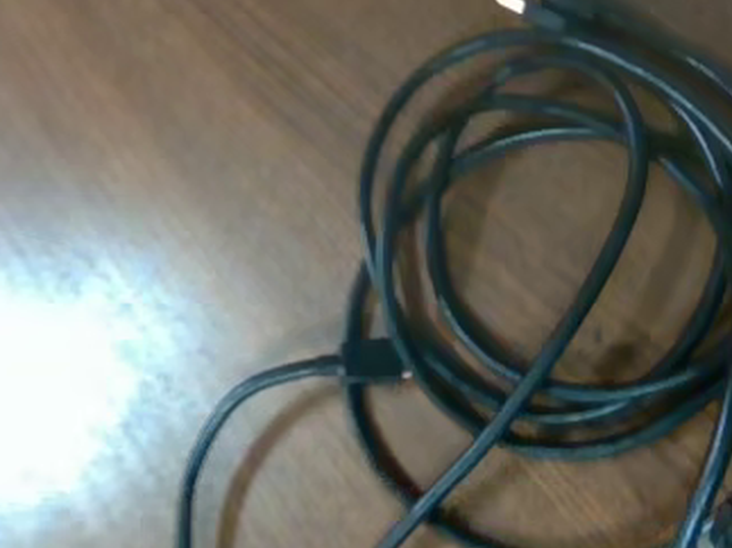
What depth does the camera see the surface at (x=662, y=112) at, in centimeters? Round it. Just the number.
24
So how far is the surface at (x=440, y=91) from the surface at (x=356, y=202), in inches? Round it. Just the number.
2
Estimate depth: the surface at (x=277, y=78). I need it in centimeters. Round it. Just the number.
31
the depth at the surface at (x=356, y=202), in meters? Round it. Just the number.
0.28
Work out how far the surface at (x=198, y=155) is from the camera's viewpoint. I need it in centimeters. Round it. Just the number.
32
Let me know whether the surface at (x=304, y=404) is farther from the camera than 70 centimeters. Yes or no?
no
